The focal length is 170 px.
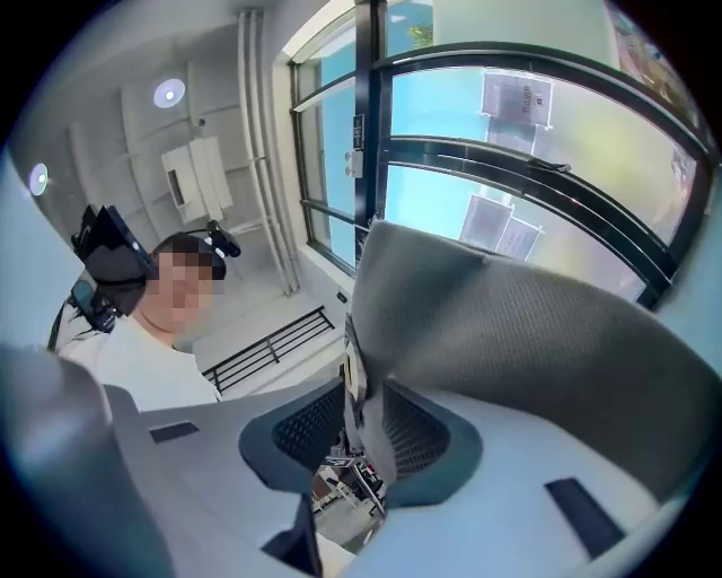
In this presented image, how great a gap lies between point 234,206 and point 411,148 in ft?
11.204

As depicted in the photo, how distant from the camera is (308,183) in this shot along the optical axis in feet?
8.658

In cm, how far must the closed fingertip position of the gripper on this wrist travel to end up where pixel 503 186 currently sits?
132.2

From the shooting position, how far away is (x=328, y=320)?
370.3 centimetres

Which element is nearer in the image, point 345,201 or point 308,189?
point 345,201

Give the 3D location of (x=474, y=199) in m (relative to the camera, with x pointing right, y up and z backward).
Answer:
(0.792, 0.660, -0.964)

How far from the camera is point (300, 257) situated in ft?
11.262

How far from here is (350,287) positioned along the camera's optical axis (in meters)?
2.558

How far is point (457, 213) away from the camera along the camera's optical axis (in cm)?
111.7

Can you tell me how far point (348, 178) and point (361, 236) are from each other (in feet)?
2.520

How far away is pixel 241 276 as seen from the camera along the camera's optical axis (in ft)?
11.238

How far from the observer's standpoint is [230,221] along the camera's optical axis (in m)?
2.870

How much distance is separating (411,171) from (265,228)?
2.915m

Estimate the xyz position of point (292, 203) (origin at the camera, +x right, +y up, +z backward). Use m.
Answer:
(-1.243, 1.679, -2.830)

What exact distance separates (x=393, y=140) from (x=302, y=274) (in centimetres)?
322.4

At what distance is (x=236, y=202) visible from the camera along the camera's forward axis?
2731 millimetres

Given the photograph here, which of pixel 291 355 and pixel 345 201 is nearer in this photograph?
pixel 345 201

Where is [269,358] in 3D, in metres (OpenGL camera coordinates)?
(-1.736, -1.223, -2.937)

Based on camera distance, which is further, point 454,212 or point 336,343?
point 336,343

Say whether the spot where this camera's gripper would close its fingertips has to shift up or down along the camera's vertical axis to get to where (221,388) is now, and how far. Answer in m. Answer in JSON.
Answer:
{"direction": "down", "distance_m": 1.706}

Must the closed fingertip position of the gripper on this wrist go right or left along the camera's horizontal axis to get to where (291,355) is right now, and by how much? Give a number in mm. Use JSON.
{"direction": "left", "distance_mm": 1289}

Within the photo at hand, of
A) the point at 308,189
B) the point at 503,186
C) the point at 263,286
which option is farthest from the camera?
the point at 263,286

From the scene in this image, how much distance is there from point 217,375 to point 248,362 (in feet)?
2.429

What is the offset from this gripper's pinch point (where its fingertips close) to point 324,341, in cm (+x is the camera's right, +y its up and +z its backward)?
(-62.7, -78.5, -284.4)

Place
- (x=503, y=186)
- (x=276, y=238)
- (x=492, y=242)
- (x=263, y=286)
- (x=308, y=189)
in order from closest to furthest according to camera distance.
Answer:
(x=503, y=186) → (x=492, y=242) → (x=308, y=189) → (x=276, y=238) → (x=263, y=286)

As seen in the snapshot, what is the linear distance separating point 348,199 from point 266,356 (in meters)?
3.074

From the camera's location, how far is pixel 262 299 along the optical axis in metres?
3.995
